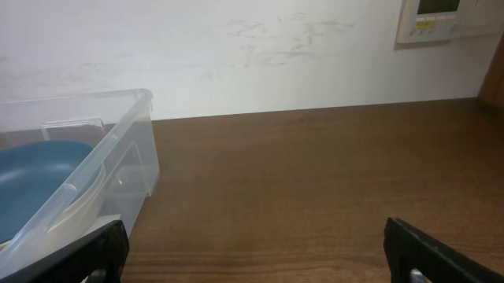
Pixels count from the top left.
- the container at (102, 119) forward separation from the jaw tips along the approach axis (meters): 0.30
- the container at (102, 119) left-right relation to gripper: left
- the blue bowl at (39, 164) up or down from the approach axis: down
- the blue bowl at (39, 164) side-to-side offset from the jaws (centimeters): 32 left
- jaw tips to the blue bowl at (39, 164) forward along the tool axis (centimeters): 26
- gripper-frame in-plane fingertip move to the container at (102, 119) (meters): 0.23 left; 0.06 down
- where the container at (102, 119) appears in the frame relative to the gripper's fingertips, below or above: above
